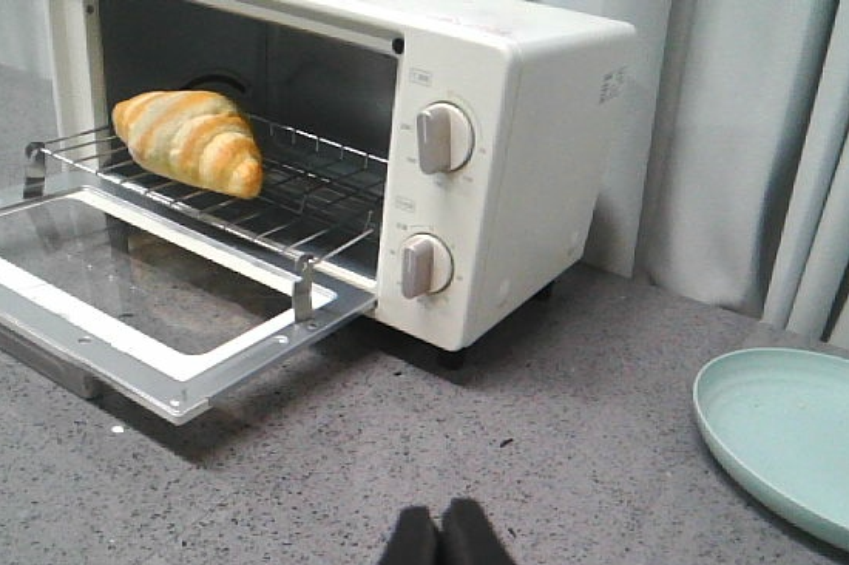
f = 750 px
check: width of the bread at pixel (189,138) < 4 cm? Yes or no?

No.

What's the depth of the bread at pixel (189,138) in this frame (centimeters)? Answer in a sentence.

The distance from the camera to the bread at pixel (189,138) is 48.1 cm.

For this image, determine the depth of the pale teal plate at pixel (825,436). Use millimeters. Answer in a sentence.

Seen from the camera, the pale teal plate at pixel (825,436) lies at a depth of 481 mm.

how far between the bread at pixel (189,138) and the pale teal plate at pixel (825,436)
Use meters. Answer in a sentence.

From the bread at pixel (189,138) to the pale teal plate at pixel (825,436) it is 0.444 m.

